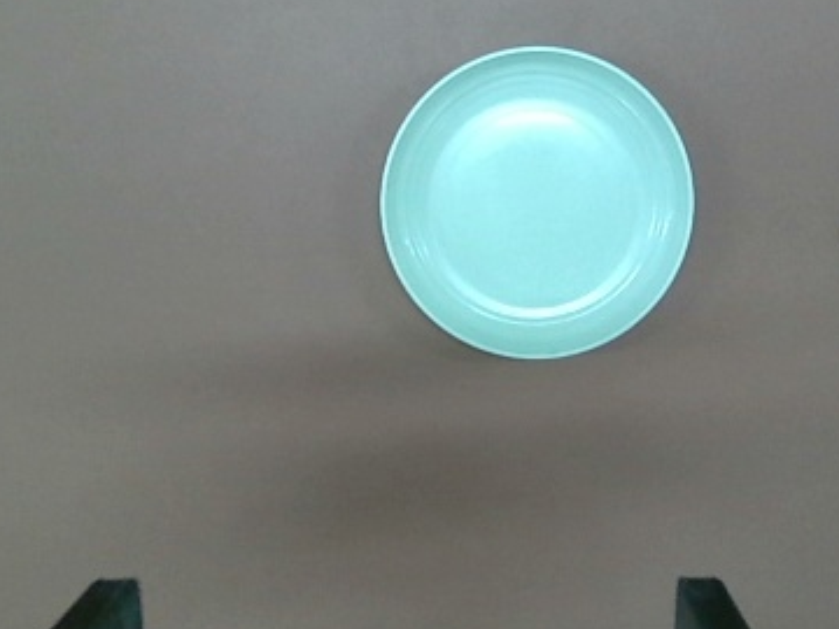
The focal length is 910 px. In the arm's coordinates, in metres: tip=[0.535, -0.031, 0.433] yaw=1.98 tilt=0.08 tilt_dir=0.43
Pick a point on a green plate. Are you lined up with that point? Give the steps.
Green plate: pixel (537, 203)
Spot straight below the gripper: (452, 244)
Offset right in the picture ~ 0.056 m
Offset up in the picture ~ 0.025 m
Picture right, in the arm's axes = (cos(yaw), sin(yaw)) = (cos(1.98), sin(1.98)) = (-0.398, 0.917)
Picture up, in the arm's axes = (-sin(yaw), cos(yaw)) = (-0.917, -0.398)
Move = offset right * picture right + offset up * picture up = 0.056 * (-0.398, 0.917) + 0.025 * (-0.917, -0.398) = (-0.045, 0.041) m
Target = tip + move = (0.535, -0.031) + (-0.045, 0.041) = (0.490, 0.010) m
Length of the move = sqrt((-0.045)**2 + 0.041**2) = 0.061 m
Lined up (within 0.02 m)? 0.061 >= 0.02, so no
